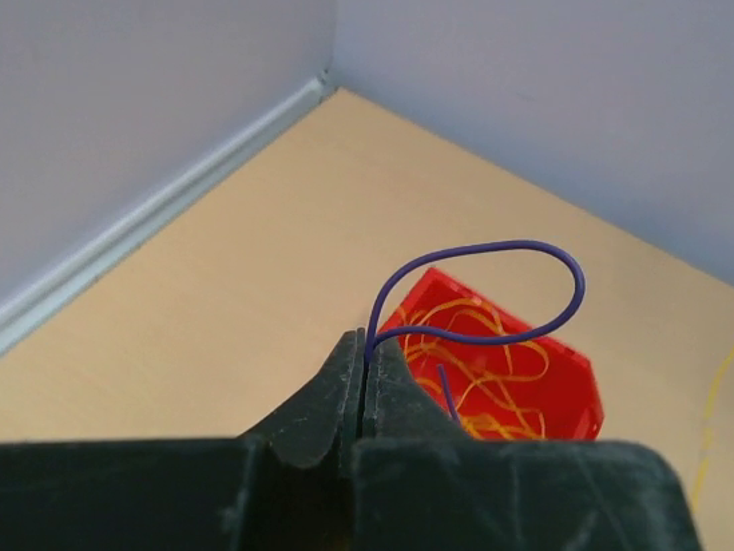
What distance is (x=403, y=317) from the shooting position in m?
0.379

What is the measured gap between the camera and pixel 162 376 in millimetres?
402

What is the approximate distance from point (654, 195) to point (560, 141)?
4.88 inches

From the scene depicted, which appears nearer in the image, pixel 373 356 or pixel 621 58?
pixel 373 356

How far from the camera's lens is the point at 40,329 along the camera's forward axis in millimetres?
410

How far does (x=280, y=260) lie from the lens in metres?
0.491

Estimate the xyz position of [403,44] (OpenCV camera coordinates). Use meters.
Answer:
(0.044, -0.279, 0.634)

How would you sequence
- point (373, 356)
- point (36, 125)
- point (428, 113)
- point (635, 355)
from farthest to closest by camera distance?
point (428, 113), point (635, 355), point (36, 125), point (373, 356)

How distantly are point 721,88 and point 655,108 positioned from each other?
59 millimetres

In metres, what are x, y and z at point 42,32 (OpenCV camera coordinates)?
(-0.204, -0.153, 0.339)

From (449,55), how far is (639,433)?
454mm

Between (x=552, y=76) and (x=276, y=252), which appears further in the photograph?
(x=552, y=76)

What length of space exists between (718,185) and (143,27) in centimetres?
57.3

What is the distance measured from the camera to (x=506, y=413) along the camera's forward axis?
1.389 ft

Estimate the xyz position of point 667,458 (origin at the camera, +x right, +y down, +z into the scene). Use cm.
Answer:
(25.7, 15.6, 42.8)

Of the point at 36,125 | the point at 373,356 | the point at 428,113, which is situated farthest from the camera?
the point at 428,113

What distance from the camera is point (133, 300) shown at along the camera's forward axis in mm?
439

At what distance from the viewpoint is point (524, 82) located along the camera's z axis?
1.925 feet

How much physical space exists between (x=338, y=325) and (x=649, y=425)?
0.287m

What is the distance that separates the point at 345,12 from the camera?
645mm

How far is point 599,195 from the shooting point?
0.620m

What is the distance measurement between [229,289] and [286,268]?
5.6cm

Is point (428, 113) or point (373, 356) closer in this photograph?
point (373, 356)
